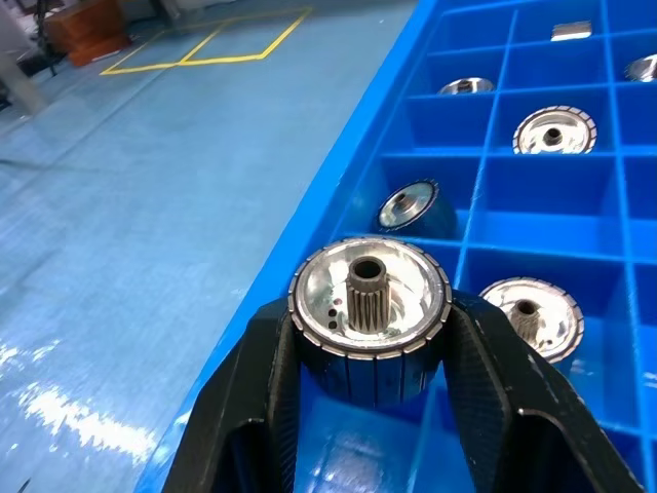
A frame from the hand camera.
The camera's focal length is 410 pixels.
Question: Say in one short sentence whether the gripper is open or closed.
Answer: The gripper is closed around a round metal part.

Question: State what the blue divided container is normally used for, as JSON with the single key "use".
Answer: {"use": "holding and organizing parts in separate compartments"}

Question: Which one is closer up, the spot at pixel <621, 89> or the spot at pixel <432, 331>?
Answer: the spot at pixel <432, 331>

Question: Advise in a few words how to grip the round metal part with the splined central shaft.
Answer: Grip firmly by its outer sides.

